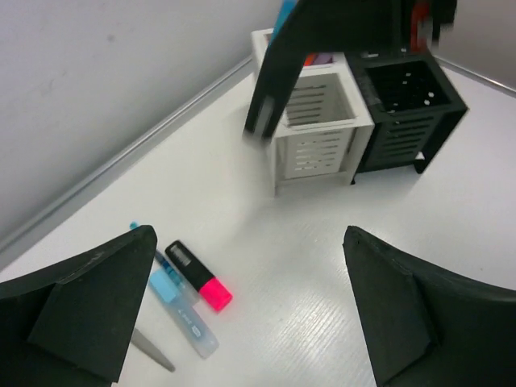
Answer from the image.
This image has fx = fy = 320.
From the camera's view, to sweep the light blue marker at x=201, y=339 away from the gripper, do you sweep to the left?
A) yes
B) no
A
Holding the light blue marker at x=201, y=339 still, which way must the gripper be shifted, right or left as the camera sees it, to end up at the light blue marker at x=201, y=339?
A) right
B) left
B
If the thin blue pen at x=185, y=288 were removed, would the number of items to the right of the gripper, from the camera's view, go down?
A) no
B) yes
A
